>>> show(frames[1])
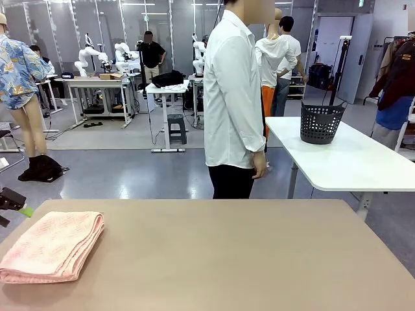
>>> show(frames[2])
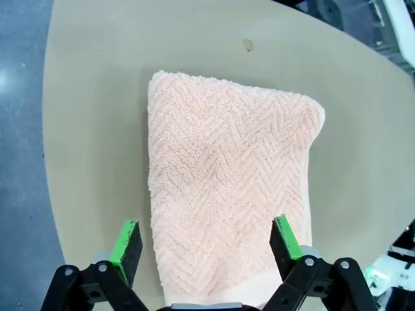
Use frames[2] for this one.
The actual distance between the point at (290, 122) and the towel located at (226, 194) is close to 11.3 cm.
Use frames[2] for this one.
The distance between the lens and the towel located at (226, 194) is 24.8 cm.
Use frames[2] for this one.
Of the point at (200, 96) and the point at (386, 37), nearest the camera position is the point at (200, 96).
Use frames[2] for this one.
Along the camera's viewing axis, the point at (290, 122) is 26.1 cm out.
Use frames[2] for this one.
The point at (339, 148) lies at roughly 39.0 cm from the camera.
